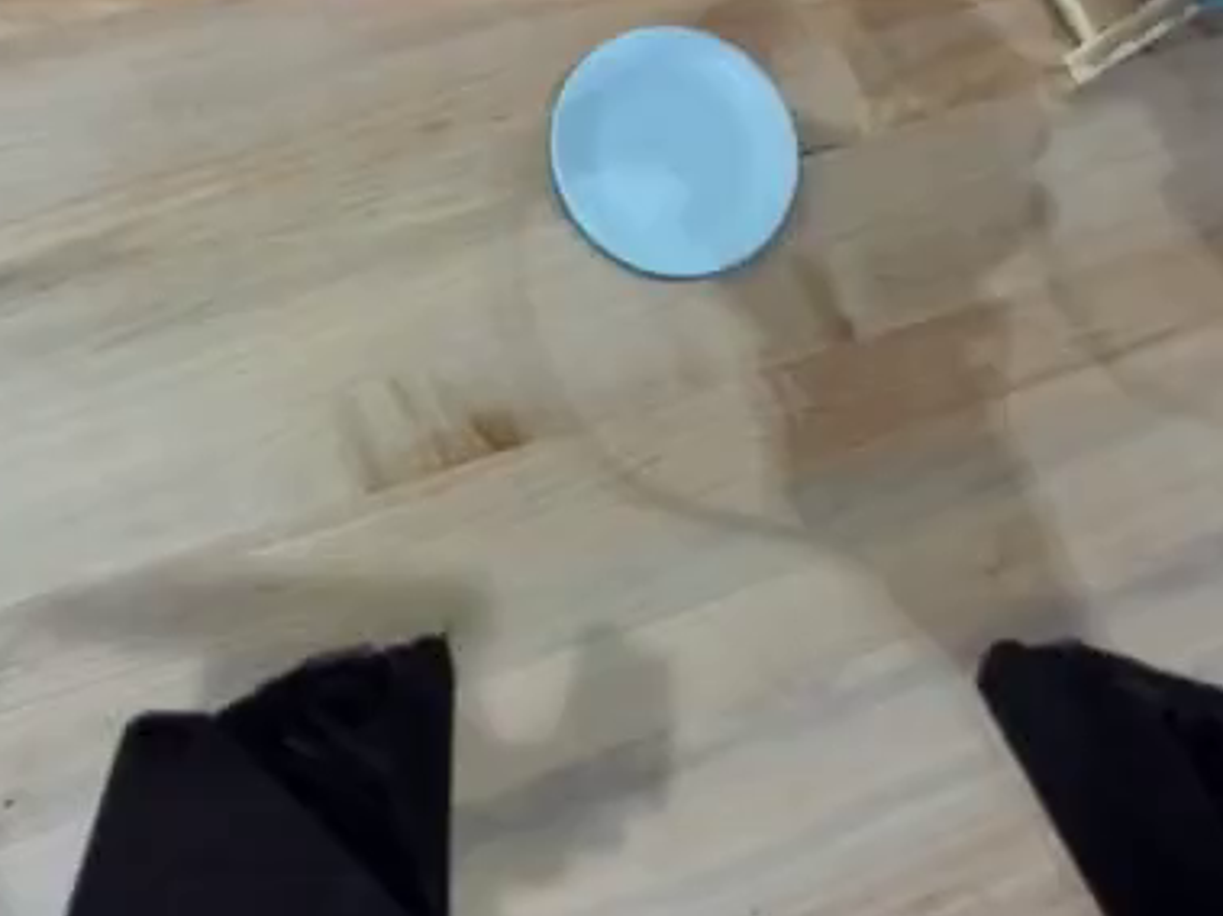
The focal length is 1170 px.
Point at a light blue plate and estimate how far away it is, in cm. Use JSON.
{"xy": [672, 133], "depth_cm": 53.0}
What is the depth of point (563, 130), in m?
0.521
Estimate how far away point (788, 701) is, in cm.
52.4
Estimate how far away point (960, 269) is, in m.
0.553
